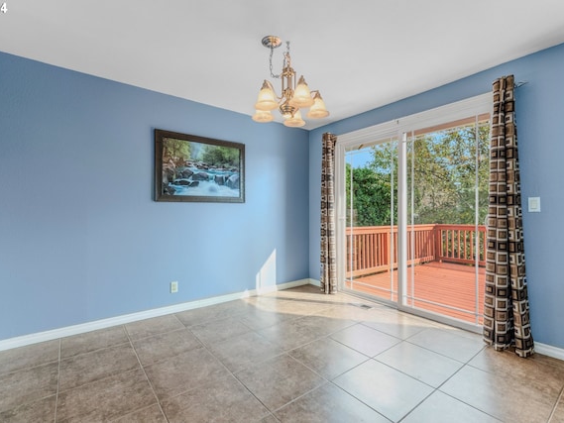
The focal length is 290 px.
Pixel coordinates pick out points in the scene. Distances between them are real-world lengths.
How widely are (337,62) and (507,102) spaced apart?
1.44m

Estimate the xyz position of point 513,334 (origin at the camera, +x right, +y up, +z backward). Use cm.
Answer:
(192, -102, -241)

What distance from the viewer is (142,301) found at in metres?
3.08

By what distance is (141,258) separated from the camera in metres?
3.06

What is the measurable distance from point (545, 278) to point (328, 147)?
2.72 metres

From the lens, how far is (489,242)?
8.24 feet

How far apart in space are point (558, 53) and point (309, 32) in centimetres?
198

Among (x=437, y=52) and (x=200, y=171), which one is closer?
(x=437, y=52)

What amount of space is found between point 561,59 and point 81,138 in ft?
13.6

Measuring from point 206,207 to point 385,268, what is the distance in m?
2.43

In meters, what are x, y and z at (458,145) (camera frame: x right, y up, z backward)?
(1.81, 0.68, -2.99)

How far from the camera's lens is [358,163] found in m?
4.03

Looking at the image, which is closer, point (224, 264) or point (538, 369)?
point (538, 369)

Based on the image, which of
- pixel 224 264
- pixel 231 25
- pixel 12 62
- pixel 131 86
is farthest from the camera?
pixel 224 264

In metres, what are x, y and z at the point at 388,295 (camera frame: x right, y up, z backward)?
(1.34, -1.07, -3.67)

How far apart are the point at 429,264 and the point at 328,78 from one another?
93.0 inches

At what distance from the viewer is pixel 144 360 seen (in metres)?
2.27

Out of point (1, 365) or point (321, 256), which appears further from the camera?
point (321, 256)

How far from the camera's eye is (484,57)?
249cm

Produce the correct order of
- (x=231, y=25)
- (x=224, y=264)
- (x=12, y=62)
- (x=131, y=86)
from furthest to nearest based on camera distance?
(x=224, y=264)
(x=131, y=86)
(x=12, y=62)
(x=231, y=25)

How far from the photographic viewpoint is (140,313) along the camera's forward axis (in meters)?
3.07

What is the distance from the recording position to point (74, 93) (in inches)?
106

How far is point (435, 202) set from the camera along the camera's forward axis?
315cm
